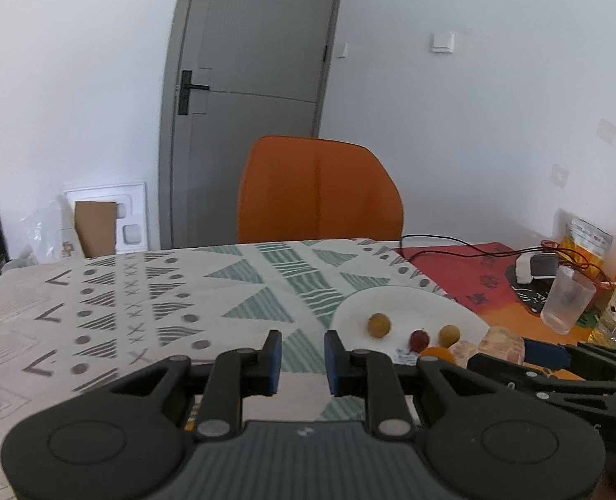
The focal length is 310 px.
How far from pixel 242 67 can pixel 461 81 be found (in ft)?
3.52

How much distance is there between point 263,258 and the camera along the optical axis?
0.46 m

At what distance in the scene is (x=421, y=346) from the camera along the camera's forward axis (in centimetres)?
30.9

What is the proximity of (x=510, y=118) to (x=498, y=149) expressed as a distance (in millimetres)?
109

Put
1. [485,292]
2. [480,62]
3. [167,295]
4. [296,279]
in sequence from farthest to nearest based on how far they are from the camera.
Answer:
1. [480,62]
2. [485,292]
3. [296,279]
4. [167,295]

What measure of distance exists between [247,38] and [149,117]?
63.9 cm

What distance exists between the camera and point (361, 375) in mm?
95

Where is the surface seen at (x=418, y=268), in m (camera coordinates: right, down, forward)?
(0.203, 0.032, 0.539)

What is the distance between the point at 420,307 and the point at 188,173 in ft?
4.75

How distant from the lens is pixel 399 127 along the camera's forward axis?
3.791 ft

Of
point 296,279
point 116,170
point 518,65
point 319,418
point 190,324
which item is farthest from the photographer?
point 116,170

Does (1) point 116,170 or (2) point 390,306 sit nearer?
(2) point 390,306

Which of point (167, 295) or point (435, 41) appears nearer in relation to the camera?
point (167, 295)

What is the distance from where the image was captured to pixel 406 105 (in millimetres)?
1101

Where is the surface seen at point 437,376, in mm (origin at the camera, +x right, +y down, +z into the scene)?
(39, 38, 81)

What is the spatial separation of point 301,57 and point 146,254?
1.52 meters

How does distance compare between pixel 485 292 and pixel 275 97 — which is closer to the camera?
pixel 485 292

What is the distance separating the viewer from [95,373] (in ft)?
0.70

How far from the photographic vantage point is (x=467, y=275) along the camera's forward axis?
541 millimetres

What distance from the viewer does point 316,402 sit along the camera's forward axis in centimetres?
24.2

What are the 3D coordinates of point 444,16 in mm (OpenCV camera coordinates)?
(514, -889, 829)

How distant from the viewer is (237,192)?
65.37 inches

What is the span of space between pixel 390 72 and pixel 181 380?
1396mm
